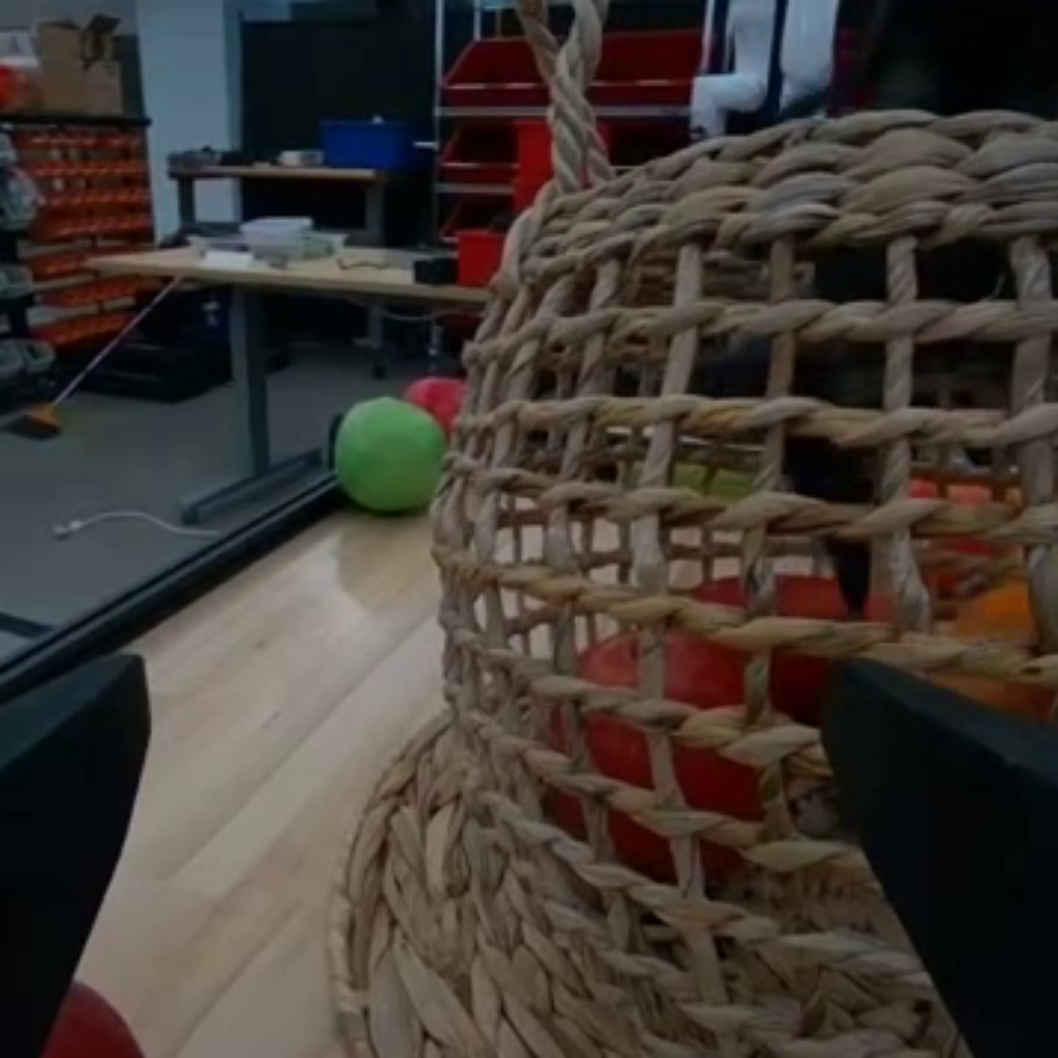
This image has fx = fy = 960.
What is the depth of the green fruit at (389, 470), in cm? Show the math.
True size ≈ 7.4 cm
Opposite edges: (389, 398), (389, 511)
Size in pixels = 511 - 398 = 113 px
Distance from the camera = focal length · true size / size in pixels = 960 · 7.4 / 113 = 62.9 cm
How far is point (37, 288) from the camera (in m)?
3.676
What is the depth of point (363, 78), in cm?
402.5
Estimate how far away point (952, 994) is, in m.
0.087
